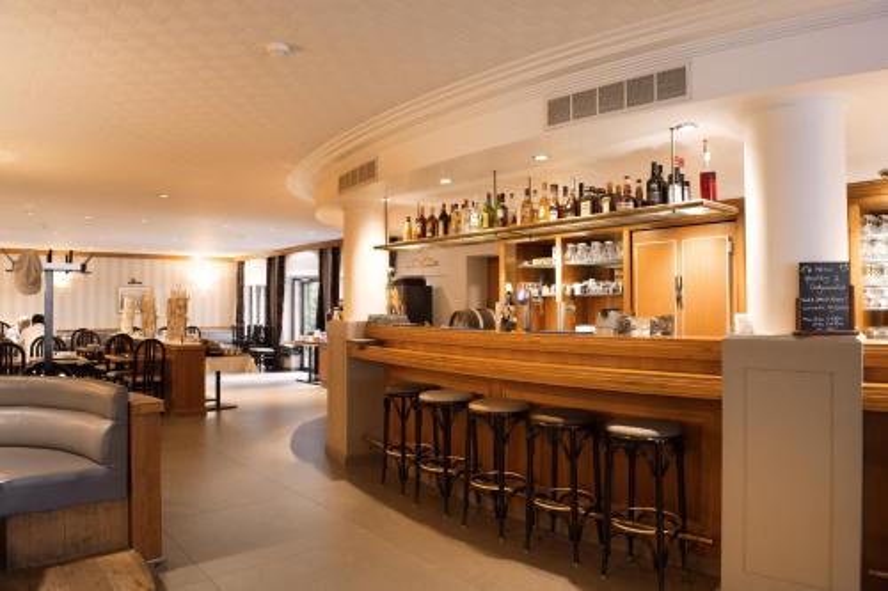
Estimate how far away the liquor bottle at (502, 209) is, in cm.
523.4
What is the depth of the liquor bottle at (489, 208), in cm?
531.6
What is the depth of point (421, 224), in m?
6.13
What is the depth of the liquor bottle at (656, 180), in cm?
407.0
